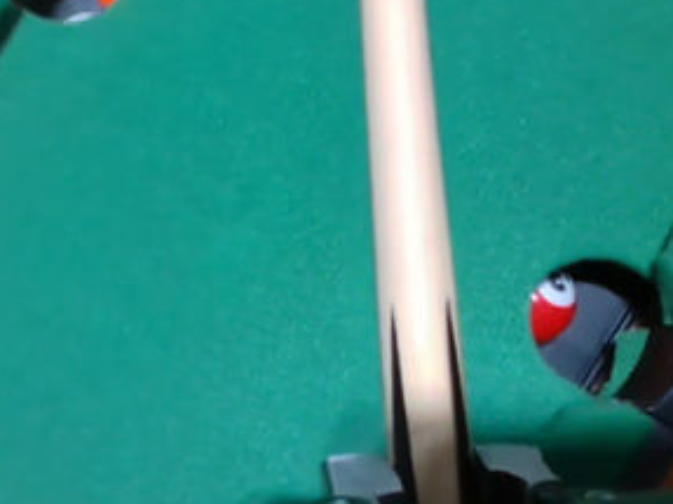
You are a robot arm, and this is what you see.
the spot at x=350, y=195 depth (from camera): 28.5 centimeters
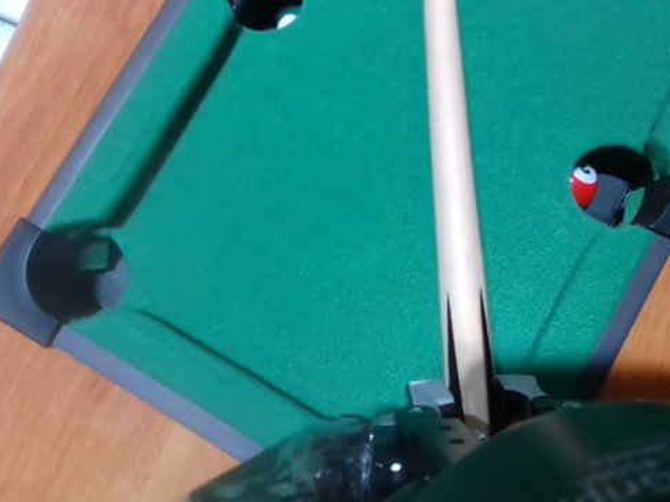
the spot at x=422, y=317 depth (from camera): 26.2 centimeters
